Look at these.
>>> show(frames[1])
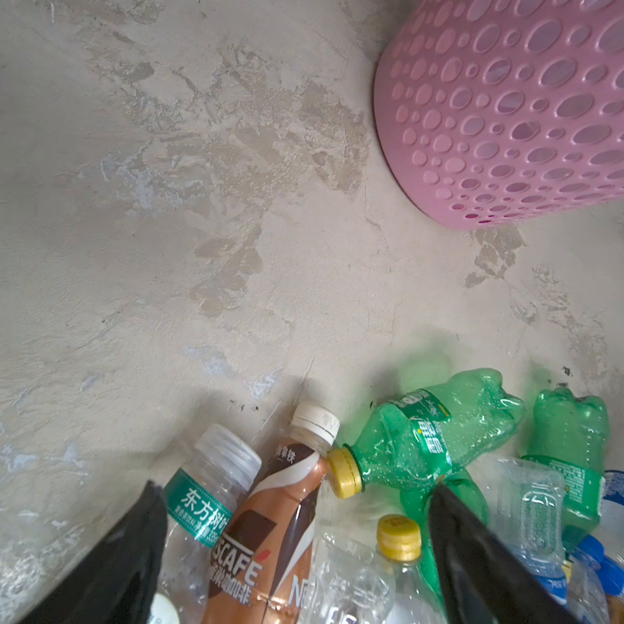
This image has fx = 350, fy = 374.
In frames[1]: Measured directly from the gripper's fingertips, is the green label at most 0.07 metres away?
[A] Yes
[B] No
[B]
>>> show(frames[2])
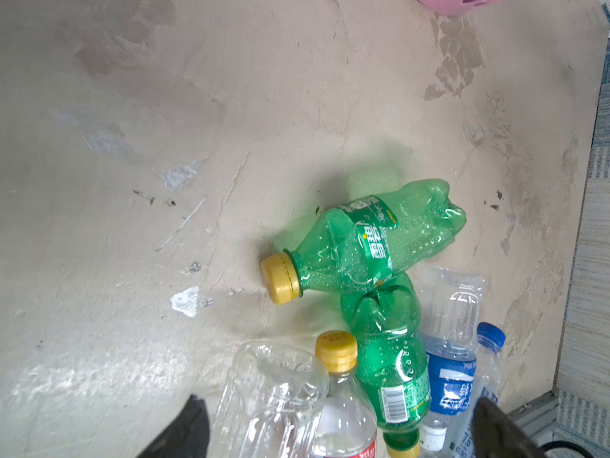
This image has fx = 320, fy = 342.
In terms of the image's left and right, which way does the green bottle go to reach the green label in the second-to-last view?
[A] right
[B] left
[B]
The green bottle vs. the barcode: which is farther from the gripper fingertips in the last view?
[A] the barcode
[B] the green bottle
[A]
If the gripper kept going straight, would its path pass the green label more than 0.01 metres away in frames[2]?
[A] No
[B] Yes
[B]
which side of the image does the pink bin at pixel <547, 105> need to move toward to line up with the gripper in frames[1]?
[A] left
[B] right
[A]
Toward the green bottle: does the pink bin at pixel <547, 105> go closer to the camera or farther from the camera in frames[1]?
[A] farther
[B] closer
[A]
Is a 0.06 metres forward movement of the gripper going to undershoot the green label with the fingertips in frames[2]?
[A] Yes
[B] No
[A]
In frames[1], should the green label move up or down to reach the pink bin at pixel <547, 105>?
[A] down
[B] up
[B]
